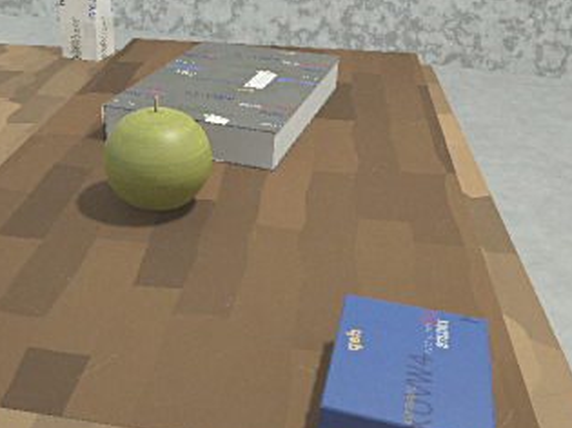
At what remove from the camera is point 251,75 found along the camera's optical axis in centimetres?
66.1

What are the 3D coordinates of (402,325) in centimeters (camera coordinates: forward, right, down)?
(34.4, 5.4, 5.3)

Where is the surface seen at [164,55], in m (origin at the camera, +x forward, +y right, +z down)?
(0.823, -0.146, -0.192)

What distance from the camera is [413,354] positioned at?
326 mm

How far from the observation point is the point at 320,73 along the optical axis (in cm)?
67.5

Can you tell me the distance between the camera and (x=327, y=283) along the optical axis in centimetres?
42.3

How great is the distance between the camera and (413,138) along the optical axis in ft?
2.070

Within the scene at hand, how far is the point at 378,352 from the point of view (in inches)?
12.80

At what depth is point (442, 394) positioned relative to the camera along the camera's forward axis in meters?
0.305

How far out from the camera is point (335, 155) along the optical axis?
0.590 metres

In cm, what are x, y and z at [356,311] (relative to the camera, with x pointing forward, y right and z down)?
(35.1, 3.4, 4.7)

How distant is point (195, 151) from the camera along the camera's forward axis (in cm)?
45.7
